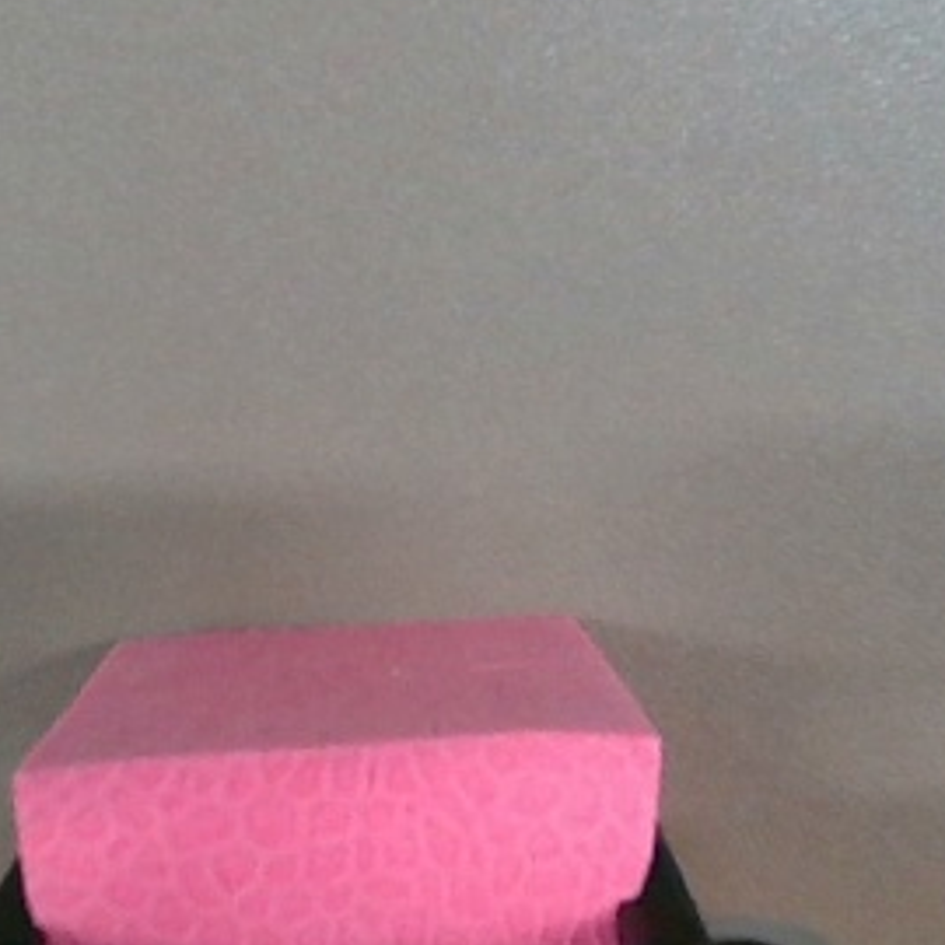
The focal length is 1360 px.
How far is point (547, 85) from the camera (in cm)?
17.7
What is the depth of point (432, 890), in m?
0.124
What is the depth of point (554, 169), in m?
0.178
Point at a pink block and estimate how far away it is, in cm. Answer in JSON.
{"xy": [334, 859], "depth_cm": 12.3}
